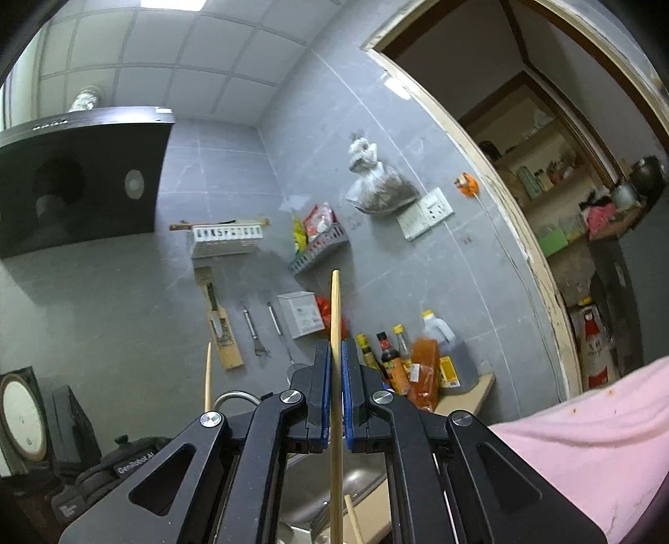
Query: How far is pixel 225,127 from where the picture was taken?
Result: 117.3 centimeters
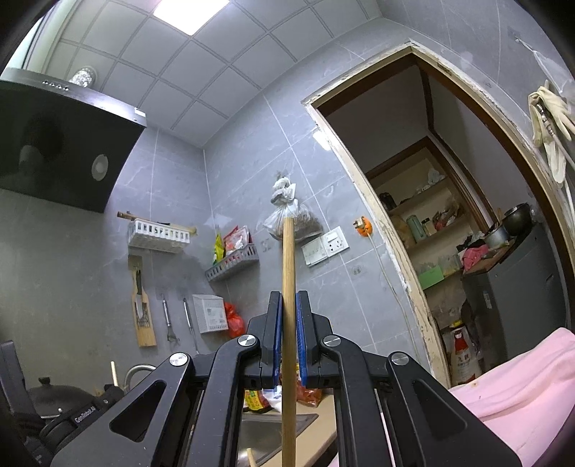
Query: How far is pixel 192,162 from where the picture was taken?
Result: 129.7 centimeters
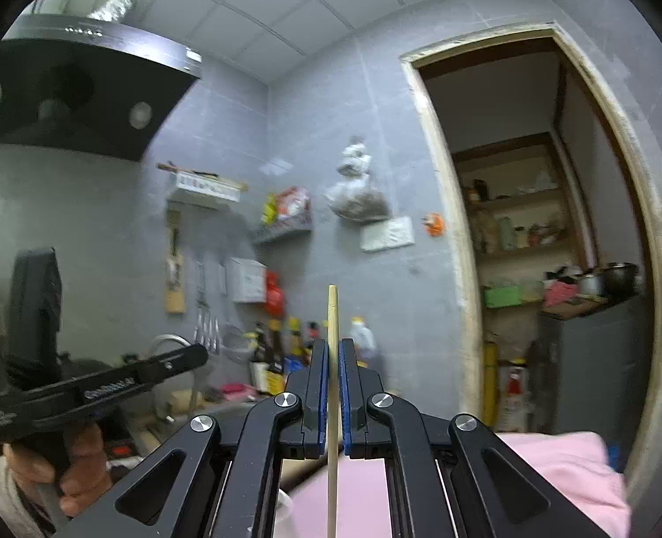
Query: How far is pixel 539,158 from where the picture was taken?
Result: 153.7 centimeters
